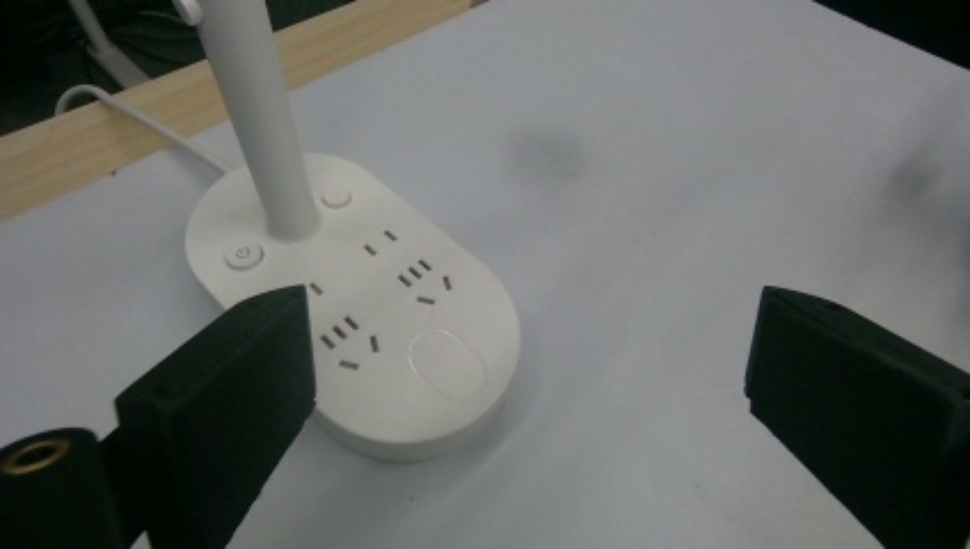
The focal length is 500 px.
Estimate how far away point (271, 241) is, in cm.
23.2
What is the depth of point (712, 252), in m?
0.302
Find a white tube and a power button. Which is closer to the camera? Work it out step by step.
White tube: pixel (234, 28), depth ≈ 14.9 cm
Power button: pixel (243, 255), depth ≈ 22.5 cm
Depths: 14.9 < 22.5
Closer to the camera: white tube
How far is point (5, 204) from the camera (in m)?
0.292
